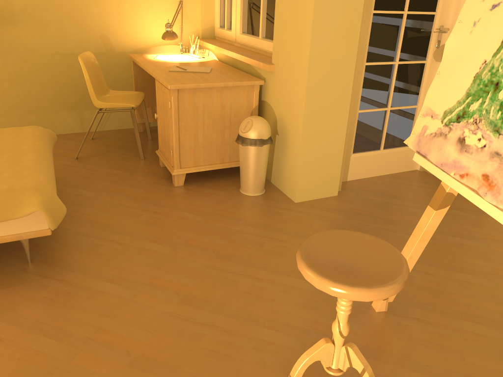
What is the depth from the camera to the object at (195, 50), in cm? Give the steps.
Edges: (188, 53), (205, 53)
Physical size across the line of sight: about 15.6 cm
Size in the image = 205 - 188 = 17 px
Focal length: about 440 px
Depth = focal length * physical size / size in the image = 440 * 15.6 / 17 = 403.8 cm
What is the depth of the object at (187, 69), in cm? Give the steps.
Edges: (169, 68), (211, 70)
Physical size across the line of sight: about 31.2 cm
Size in the image = sqrt((211 - 169)^2 + (70 - 68)^2) = 42 px
Depth = focal length * physical size / size in the image = 440 * 31.2 / 42 = 326.9 cm
